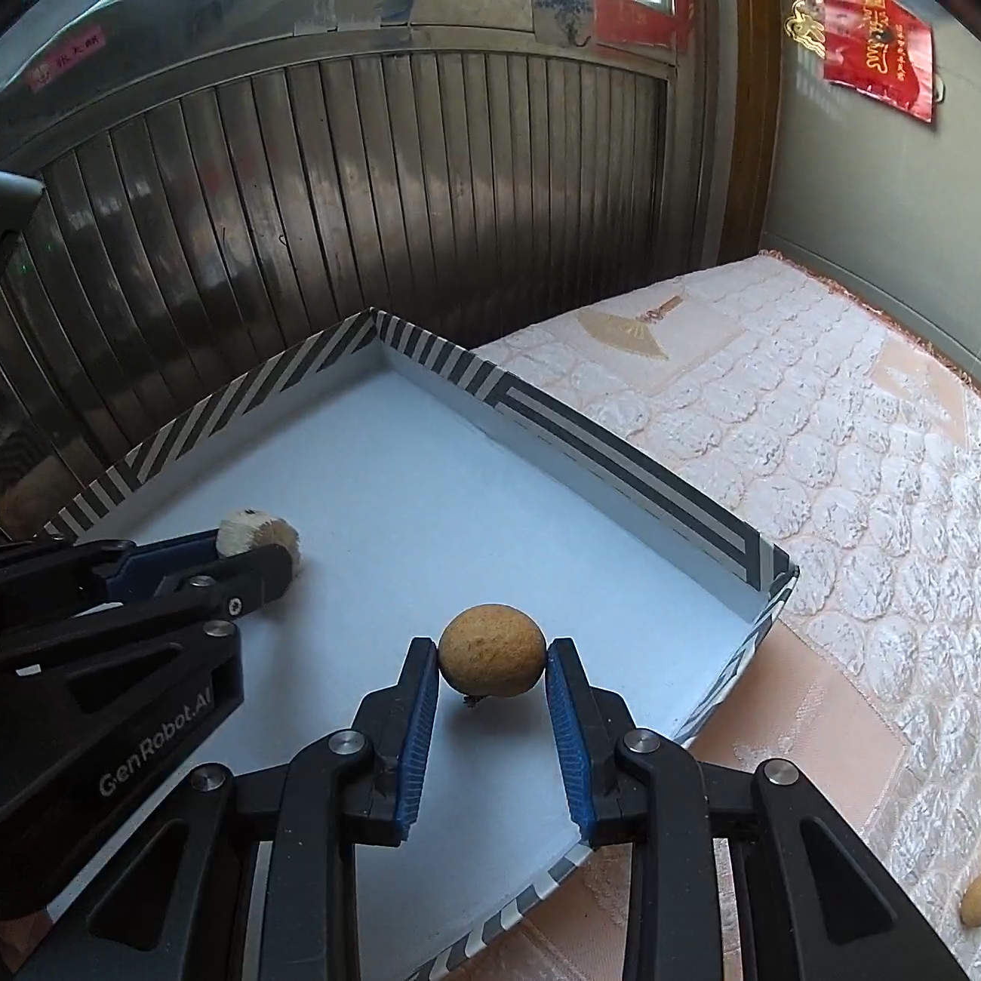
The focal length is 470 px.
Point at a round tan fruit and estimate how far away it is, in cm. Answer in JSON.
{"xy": [492, 659], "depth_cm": 11.2}
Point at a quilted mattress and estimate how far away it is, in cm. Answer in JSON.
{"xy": [857, 468], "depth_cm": 18.4}
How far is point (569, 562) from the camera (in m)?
0.161
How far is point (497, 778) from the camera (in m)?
0.119
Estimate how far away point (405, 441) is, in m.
0.203
